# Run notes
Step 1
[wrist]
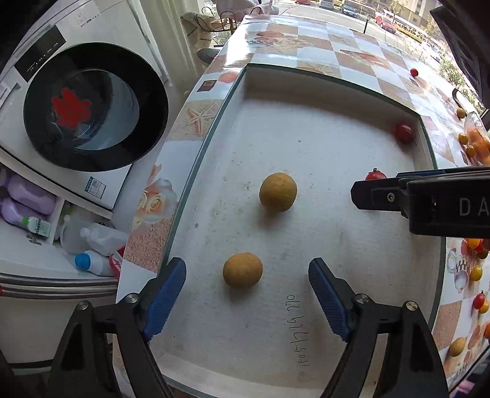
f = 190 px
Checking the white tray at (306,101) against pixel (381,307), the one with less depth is pixel (381,307).
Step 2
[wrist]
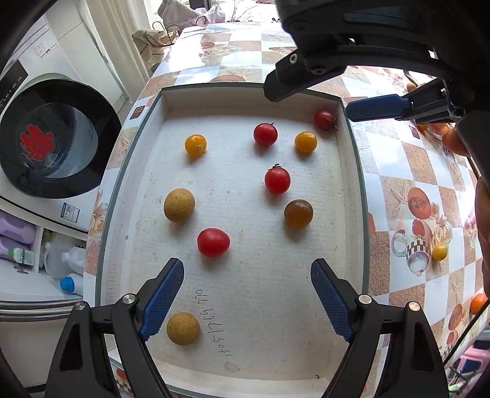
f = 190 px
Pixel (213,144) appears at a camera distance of 184 millimetres.
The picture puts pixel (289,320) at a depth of 132 millimetres.
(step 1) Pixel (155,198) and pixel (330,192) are 152 millimetres apart.
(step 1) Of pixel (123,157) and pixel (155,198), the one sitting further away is pixel (123,157).
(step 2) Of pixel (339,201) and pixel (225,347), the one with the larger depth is pixel (339,201).
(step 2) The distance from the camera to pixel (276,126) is 190 millimetres.
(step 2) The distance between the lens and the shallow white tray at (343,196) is 165 millimetres.
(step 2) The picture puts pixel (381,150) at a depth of 185 millimetres.
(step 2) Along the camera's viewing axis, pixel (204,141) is 171 millimetres out.
